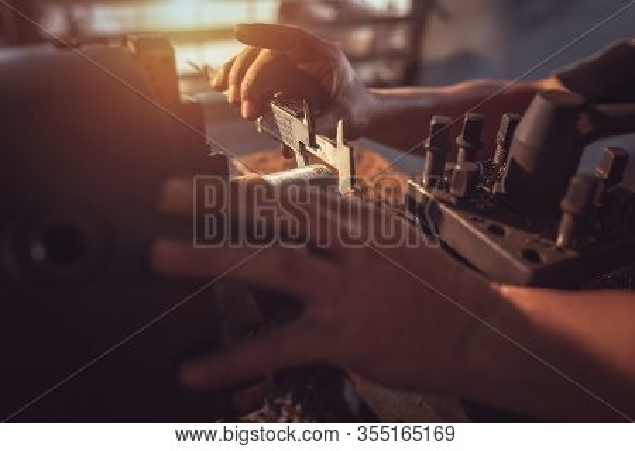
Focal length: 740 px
the vernier caliper located at column 308, row 143 width across = 3.4 in
the bolt located at column 576, row 207 distance from the vernier caliper located at column 308, row 143 = 10.3 in
viewer distance to the vernier caliper located at column 308, row 143 = 27.5 in
width (the bolt located at column 576, row 207) = 0.9 in
